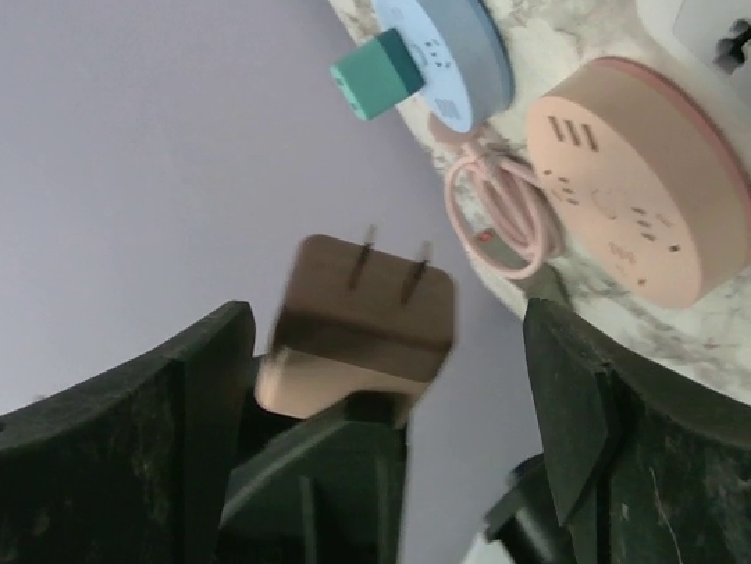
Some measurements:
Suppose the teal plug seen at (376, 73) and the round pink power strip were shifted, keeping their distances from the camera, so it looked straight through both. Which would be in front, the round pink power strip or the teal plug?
the round pink power strip
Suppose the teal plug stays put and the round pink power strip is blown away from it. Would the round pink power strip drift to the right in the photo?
yes
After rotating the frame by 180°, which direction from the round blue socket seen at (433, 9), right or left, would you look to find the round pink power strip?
left
